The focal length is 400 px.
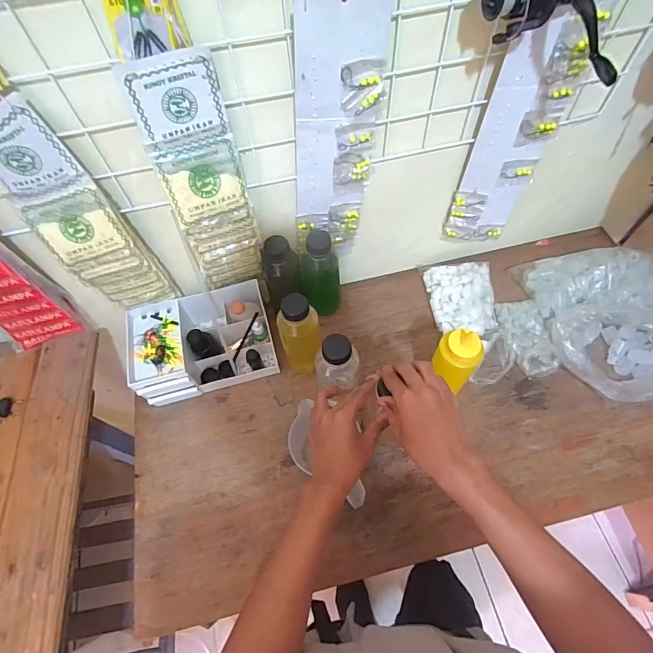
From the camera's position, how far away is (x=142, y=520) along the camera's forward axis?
23.70 inches

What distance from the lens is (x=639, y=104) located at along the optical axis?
0.581 m

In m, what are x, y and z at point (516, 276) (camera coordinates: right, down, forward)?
(0.364, -0.097, 0.762)

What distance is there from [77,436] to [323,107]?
567 mm

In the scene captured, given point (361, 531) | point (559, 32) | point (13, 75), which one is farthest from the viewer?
point (361, 531)

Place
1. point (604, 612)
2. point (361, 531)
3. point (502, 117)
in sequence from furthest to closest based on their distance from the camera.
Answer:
point (361, 531) → point (502, 117) → point (604, 612)

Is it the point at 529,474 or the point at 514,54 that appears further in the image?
the point at 529,474

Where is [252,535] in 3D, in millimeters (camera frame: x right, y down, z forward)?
(-110, 312, 592)

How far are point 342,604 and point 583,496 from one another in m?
0.827

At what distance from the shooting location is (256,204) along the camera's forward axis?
58.7 cm

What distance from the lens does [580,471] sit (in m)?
0.615

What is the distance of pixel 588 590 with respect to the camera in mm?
338

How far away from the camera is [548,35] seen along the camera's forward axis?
431 mm

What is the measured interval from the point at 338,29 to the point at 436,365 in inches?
16.45

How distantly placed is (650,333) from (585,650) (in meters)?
0.560

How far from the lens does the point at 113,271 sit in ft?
1.823

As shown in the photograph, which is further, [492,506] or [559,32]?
[559,32]

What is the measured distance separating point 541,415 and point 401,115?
0.514 m

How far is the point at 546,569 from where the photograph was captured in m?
0.350

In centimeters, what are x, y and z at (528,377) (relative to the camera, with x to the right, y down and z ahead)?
(34.8, 8.8, 68.5)

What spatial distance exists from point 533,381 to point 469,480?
370mm

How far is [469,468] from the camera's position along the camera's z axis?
0.392 meters

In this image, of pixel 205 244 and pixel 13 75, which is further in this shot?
pixel 205 244
